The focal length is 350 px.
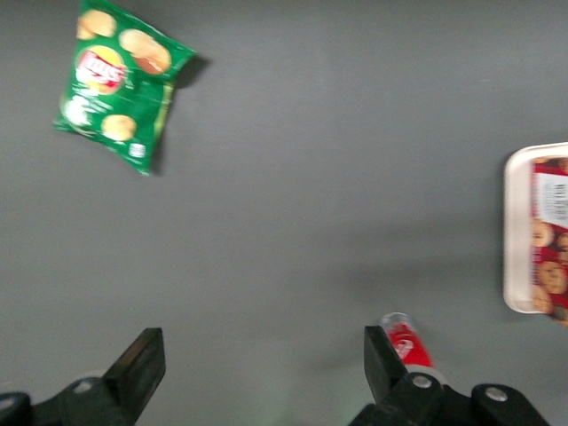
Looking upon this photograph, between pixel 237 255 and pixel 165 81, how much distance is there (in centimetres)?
29.2

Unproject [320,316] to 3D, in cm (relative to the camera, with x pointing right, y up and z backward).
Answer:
(5.9, -17.1, -59.7)

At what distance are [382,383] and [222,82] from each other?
50.7cm

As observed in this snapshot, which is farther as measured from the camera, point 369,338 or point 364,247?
point 364,247

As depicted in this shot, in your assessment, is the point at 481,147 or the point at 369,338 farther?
the point at 481,147

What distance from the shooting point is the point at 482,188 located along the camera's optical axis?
1.727 ft

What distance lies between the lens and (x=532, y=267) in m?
0.539

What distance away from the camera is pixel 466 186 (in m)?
0.528

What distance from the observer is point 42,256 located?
2.038 ft

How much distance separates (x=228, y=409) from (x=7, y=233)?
52.0cm

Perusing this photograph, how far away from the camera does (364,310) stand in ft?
1.927

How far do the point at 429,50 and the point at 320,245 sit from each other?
13.09 inches

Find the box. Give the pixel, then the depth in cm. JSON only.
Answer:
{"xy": [552, 240], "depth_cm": 49.2}

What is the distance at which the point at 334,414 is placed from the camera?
0.638 meters

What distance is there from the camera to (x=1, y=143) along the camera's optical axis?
58.1 cm

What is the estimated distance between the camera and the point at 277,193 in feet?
1.829

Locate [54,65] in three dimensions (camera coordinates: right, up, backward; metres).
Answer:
(-0.371, 0.243, -0.546)

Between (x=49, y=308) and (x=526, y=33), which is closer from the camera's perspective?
(x=526, y=33)
